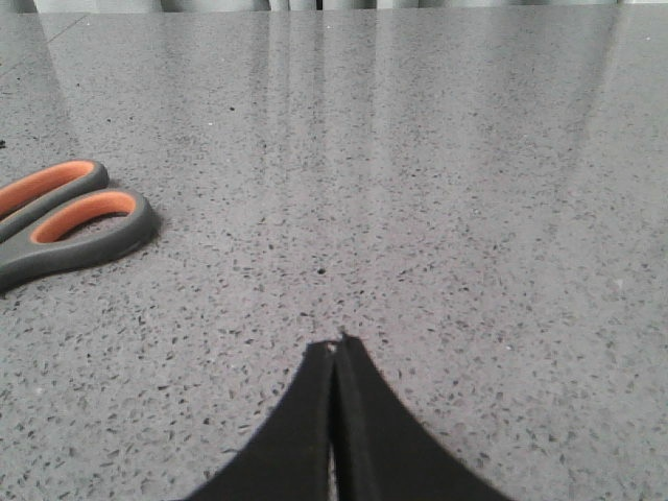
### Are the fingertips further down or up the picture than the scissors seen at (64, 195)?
down

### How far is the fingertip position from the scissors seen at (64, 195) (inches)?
7.1

